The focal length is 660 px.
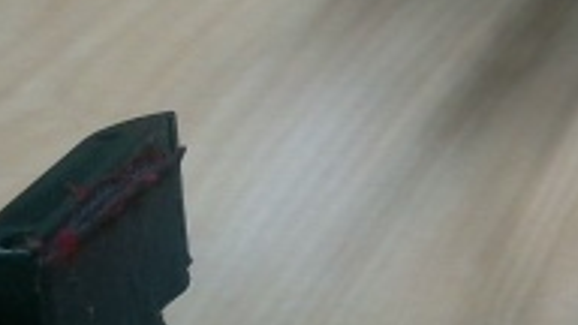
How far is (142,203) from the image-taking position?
8.9cm

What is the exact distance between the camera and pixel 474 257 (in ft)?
0.621

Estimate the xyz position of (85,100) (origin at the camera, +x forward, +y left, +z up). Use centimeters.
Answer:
(23.7, 6.9, 2.2)

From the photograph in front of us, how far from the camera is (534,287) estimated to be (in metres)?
0.182

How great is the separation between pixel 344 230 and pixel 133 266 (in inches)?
4.63

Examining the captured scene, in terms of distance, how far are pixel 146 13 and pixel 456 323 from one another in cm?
16.8

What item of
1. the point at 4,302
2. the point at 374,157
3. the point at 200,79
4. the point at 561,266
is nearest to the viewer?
the point at 4,302

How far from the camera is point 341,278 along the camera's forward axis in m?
0.189

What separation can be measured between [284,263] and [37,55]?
12.8 centimetres

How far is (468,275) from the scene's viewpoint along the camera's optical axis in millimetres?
186

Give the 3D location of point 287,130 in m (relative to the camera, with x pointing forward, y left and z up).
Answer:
(0.223, 0.000, 0.011)

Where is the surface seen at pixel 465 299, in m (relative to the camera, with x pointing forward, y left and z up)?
(0.182, -0.050, -0.039)

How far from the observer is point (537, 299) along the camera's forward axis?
18.0 centimetres

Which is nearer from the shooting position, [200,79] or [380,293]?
[380,293]

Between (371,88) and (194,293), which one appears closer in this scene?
(194,293)

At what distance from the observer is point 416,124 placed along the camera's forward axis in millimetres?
221

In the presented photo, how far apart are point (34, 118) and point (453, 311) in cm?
15.2

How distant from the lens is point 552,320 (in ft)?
0.577

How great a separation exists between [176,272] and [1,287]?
0.102ft

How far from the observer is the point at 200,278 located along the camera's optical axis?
0.193 metres

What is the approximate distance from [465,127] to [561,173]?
3.5 centimetres

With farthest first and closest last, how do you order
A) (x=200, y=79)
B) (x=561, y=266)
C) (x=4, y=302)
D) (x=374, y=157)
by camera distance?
(x=200, y=79)
(x=374, y=157)
(x=561, y=266)
(x=4, y=302)

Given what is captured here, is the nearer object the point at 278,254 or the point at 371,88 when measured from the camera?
the point at 278,254
